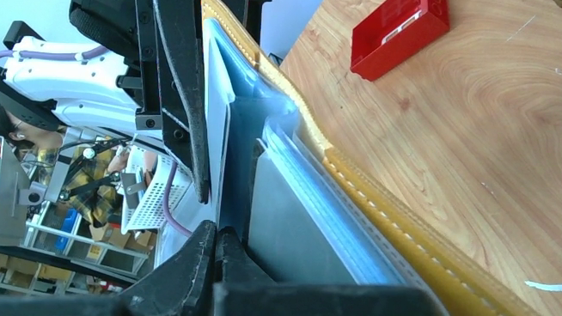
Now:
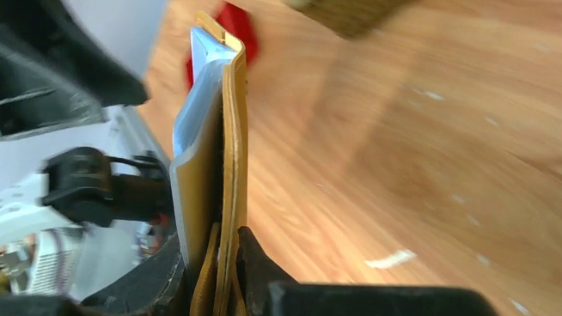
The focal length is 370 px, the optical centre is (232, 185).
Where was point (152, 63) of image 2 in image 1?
[312, 27]
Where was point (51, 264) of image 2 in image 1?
[159, 193]
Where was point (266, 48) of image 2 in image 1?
[460, 26]
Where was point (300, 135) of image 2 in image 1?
[476, 127]
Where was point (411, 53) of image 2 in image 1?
out of view
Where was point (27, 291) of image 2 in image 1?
[133, 210]
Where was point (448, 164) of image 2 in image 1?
out of view
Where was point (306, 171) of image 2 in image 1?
[471, 166]
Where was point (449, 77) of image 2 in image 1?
out of view
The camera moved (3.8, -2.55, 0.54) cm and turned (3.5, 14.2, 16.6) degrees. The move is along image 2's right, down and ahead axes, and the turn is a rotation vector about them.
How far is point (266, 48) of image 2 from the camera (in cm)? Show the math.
Match in image 1: (460, 26)
Lens distortion: small
Corrected for the turn = (460, 26) rotated by (-3.5, -14.2, -16.6) degrees = (302, 26)
Disparity in x = 302 - 266 = 36 px
Pixels from centre = 302 - 232 = 70 px
Depth = (focal length * move right - pixels from centre * move ahead) / disparity = (370 * 3.8 - 70 * 0.54) / 36 = (1406 - 37.8) / 36 = 1368.2 / 36 = 38.0 cm
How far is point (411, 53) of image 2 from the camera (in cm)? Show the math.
Match in image 1: out of view, so can't triangulate
Depth by eye: about 24.2 cm
